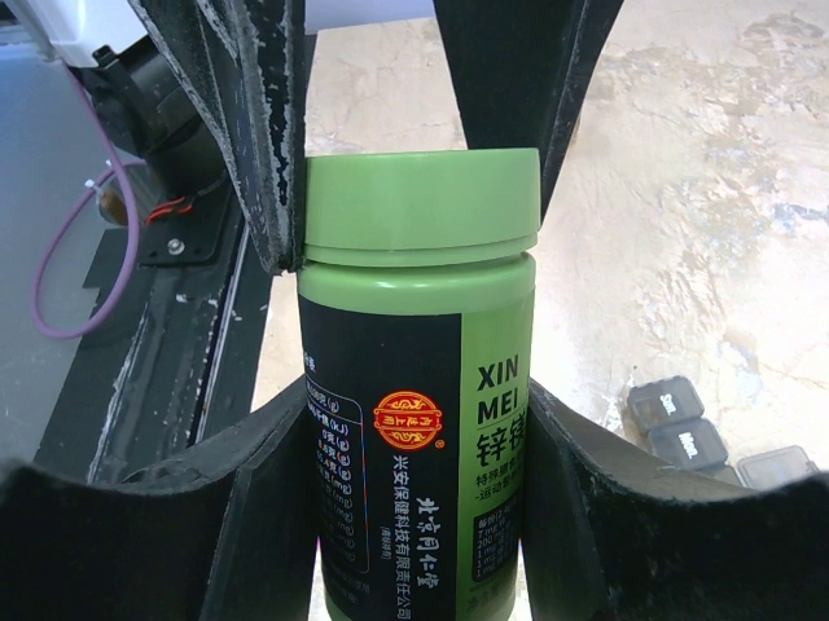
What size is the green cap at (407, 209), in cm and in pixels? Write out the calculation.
True size ≈ 4.1 cm
Edge pixels: (307, 213), (538, 204)
Size in pixels = √((538 - 307)² + (213 - 204)²) = 231 px
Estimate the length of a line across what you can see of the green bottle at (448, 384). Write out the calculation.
True size ≈ 4.4 cm
Edge pixels: (307, 384), (527, 384)
Size in pixels = 527 - 307 = 220 px
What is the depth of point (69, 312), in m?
0.422
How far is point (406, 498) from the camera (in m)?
0.096
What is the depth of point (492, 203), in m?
0.083
